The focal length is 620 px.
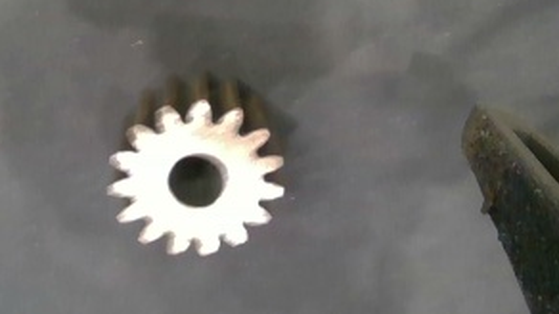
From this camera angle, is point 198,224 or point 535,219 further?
point 198,224

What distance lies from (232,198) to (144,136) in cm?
2.7

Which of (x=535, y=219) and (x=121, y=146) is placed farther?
(x=121, y=146)

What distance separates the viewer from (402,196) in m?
0.19

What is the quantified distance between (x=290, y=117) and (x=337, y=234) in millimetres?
42

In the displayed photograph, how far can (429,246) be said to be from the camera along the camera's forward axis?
0.663 ft

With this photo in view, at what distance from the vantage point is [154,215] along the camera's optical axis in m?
0.16

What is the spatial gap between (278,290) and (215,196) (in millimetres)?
56

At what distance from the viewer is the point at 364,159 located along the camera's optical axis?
18.6 cm

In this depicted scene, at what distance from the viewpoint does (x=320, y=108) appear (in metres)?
0.18

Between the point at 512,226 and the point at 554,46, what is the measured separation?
8.0 centimetres

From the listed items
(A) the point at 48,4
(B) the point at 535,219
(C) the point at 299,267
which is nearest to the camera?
(B) the point at 535,219

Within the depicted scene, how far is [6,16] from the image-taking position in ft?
0.49

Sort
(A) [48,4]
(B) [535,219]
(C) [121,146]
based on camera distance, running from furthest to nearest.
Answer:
(C) [121,146]
(A) [48,4]
(B) [535,219]

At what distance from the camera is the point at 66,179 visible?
6.84 inches

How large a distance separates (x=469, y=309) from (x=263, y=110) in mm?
100

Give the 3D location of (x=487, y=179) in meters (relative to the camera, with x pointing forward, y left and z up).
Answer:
(0.131, -0.040, -0.004)

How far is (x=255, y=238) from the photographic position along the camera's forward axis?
0.19 metres

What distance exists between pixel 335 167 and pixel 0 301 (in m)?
0.11

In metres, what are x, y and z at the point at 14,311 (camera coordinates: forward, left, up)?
(0.191, 0.086, -0.050)

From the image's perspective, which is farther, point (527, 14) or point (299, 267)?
point (299, 267)

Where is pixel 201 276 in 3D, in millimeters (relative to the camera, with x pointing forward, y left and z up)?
(196, 25, -38)

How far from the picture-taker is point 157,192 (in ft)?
0.50
